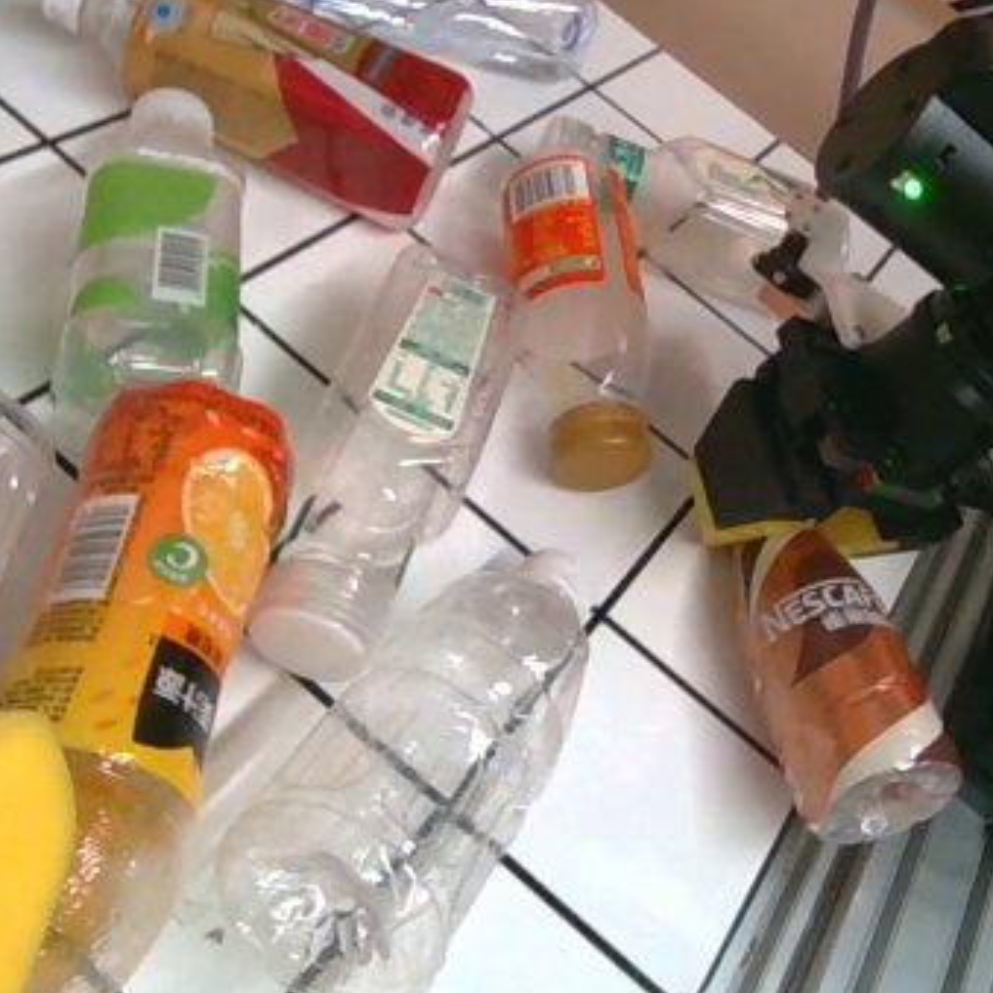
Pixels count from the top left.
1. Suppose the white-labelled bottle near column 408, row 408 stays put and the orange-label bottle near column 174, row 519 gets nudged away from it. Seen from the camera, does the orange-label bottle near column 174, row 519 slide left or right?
Left.
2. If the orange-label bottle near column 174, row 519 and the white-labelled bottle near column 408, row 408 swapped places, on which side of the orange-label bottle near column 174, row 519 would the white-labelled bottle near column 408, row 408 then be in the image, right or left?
Left.
